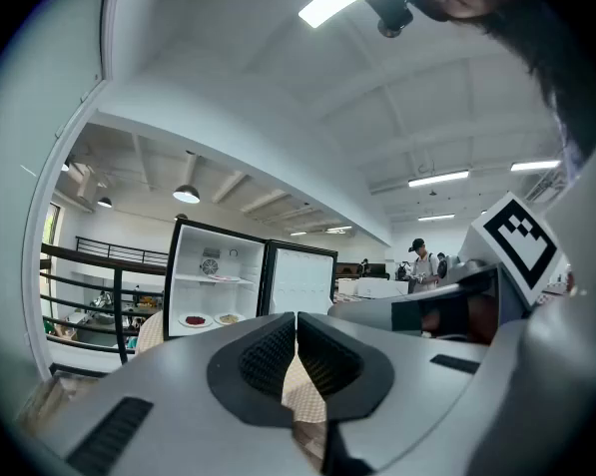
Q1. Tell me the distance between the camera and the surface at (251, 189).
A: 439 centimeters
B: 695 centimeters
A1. A: 439 centimeters

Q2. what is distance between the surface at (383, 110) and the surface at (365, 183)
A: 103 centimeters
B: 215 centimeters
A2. B: 215 centimeters

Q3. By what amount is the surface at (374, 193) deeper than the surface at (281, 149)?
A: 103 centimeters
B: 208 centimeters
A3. B: 208 centimeters

